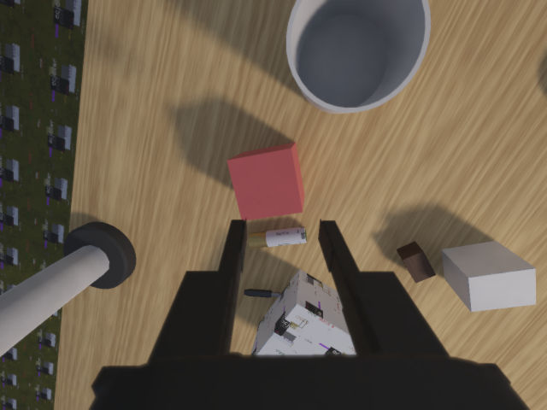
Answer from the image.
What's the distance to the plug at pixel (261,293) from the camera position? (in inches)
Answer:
13.3 in.
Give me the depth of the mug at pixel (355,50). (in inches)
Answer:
9.7 in.
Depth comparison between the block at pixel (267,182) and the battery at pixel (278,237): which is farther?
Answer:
The battery.
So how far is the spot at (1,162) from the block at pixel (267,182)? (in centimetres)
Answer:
170.4 cm.
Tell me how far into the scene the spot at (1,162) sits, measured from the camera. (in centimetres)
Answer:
131.2 cm.
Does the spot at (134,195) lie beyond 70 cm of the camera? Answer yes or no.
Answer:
No.
